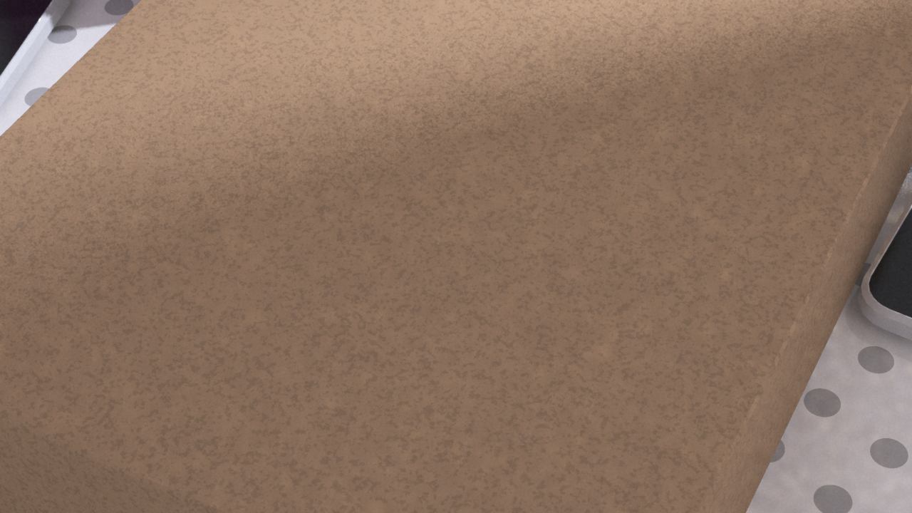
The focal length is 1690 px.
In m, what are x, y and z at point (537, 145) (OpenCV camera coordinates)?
(0.021, -0.029, 0.444)

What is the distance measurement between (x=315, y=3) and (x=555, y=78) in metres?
0.075

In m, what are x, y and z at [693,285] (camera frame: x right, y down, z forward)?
(0.057, 0.007, 0.409)

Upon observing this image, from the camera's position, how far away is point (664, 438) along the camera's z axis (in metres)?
0.378

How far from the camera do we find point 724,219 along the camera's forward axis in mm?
425

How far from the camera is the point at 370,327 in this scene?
401 mm

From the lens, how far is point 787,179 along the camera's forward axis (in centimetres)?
43.5

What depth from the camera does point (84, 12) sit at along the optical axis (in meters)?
0.579

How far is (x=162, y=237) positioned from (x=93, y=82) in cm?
6.5

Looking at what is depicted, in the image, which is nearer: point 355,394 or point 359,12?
point 355,394

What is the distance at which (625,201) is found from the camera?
0.430 meters

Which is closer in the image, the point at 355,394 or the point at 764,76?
the point at 355,394

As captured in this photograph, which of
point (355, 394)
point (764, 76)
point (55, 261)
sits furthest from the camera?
point (764, 76)

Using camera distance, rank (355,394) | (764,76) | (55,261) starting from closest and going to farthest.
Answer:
(355,394), (55,261), (764,76)

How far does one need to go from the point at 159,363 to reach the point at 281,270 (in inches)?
1.55

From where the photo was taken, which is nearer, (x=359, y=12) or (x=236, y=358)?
(x=236, y=358)

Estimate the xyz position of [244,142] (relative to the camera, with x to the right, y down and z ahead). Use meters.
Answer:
(-0.056, -0.030, 0.446)

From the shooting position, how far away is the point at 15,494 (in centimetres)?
40.8

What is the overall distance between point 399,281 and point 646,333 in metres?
0.061

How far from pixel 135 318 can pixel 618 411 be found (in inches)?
4.60

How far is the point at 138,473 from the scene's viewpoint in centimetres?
37.2

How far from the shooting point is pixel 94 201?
0.431m

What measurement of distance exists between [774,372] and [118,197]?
0.170 meters
